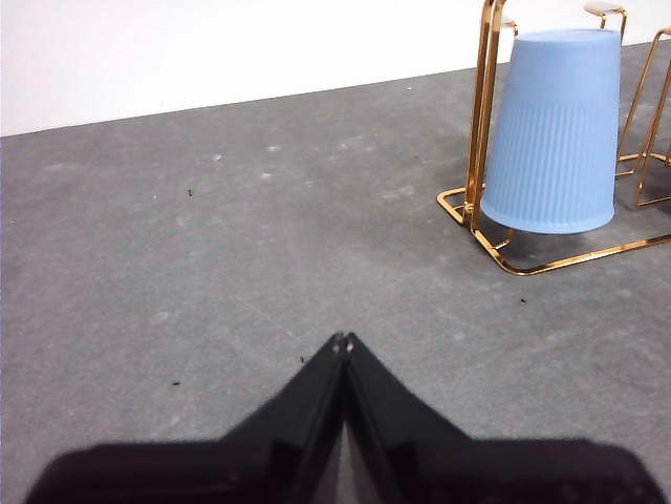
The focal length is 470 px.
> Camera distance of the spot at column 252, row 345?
About 29.1 cm
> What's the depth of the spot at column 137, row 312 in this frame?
About 32.2 cm
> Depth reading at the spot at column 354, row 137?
About 55.0 cm
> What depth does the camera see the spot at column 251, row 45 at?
About 64.9 cm
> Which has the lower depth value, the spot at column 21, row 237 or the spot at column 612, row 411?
The spot at column 612, row 411
